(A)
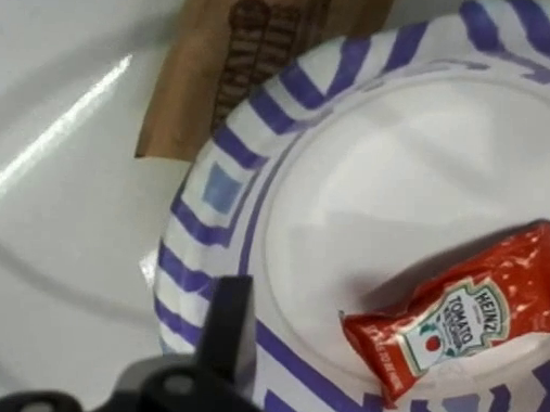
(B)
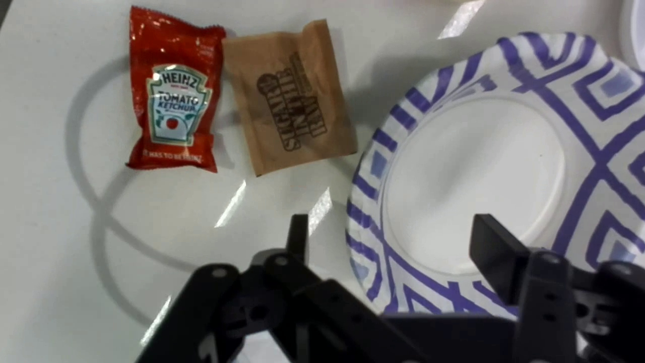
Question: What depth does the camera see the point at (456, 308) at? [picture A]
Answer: About 0.238m

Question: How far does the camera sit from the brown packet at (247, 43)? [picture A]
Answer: About 0.188m

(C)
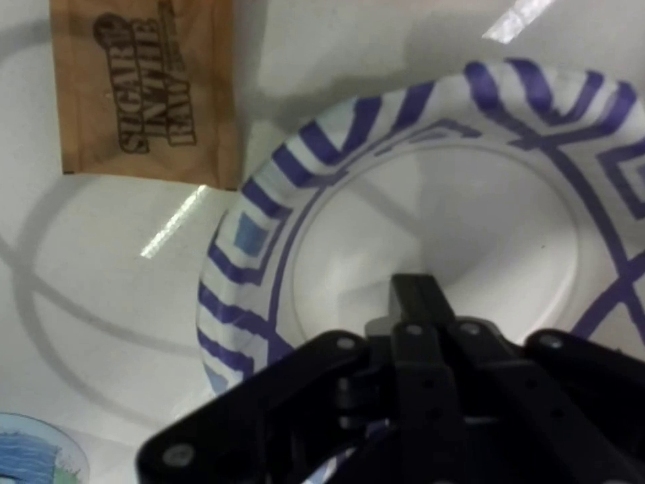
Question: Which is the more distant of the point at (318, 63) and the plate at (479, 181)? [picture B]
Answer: The plate at (479, 181)

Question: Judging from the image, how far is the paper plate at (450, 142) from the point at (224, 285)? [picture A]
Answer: About 0.094m

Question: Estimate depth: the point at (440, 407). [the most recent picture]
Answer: About 0.090m

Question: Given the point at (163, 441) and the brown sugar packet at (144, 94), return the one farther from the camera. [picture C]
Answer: The brown sugar packet at (144, 94)

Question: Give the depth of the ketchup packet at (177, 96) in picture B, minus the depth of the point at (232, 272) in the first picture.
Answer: -0.048m

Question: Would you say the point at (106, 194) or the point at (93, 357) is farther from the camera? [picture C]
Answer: The point at (93, 357)

